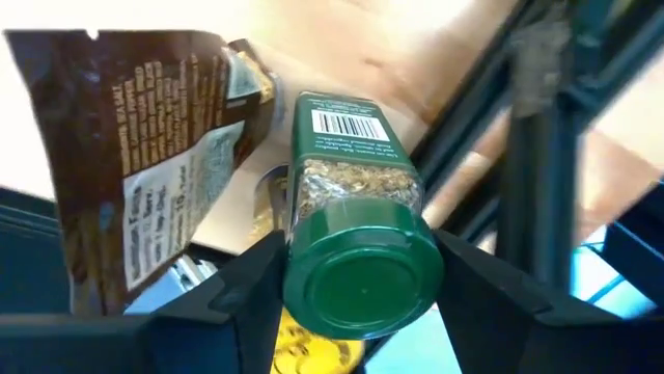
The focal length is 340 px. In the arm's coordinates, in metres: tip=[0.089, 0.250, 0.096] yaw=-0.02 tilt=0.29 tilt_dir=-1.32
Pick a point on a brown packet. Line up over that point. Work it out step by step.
Brown packet: pixel (156, 156)
Where the gripper would land: (362, 241)
Offset right in the picture: about -0.057 m
Offset up in the picture: about 0.032 m
Picture right, in the arm's axes = (cos(yaw), sin(yaw)) = (cos(-0.02), sin(-0.02)) = (1.000, -0.020)
Picture up, in the arm's axes = (-sin(yaw), cos(yaw)) = (0.020, 1.000)
Move = offset right * picture right + offset up * picture up = -0.057 * (1.000, -0.020) + 0.032 * (0.020, 1.000) = (-0.056, 0.033) m
Goal = tip + move = (0.089, 0.250) + (-0.056, 0.033) = (0.033, 0.283) m
Length of the move = sqrt((-0.056)^2 + 0.033^2) = 0.065 m
Already lined up (within 0.02 m)? 0.065 >= 0.02, so no
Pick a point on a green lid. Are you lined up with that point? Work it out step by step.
Green lid: pixel (357, 208)
Where the gripper would land: (362, 241)
Offset right in the picture: about -0.003 m
Offset up in the picture: about 0.020 m
Picture right, in the arm's axes = (cos(yaw), sin(yaw)) = (cos(-0.02), sin(-0.02)) = (1.000, -0.020)
Picture up, in the arm's axes = (-sin(yaw), cos(yaw)) = (0.020, 1.000)
Move = offset right * picture right + offset up * picture up = -0.003 * (1.000, -0.020) + 0.020 * (0.020, 1.000) = (-0.003, 0.020) m
Goal = tip + move = (0.089, 0.250) + (-0.003, 0.020) = (0.086, 0.270) m
Length of the move = sqrt((-0.003)^2 + 0.020^2) = 0.02022 m
Lined up (within 0.02 m)? 0.02022 >= 0.02, so no
